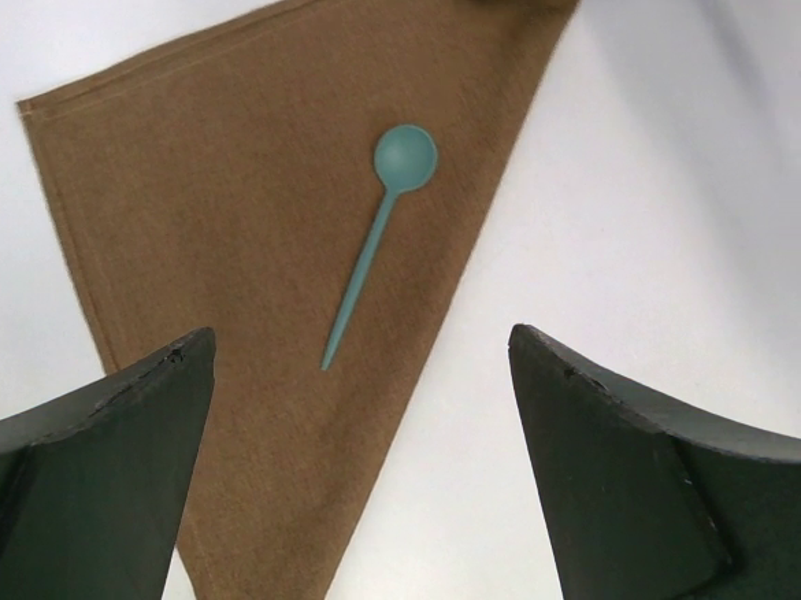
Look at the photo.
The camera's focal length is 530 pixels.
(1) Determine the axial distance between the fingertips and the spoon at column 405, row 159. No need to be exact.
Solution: About 0.21 m along the axis.
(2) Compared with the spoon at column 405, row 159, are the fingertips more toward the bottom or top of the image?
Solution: The fingertips are closer to the bottom edge than the spoon at column 405, row 159.
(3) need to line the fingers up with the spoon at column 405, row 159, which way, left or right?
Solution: The spoon at column 405, row 159? right.
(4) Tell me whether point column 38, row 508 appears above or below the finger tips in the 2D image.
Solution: Point column 38, row 508 appears below the finger tips in the 2D image.
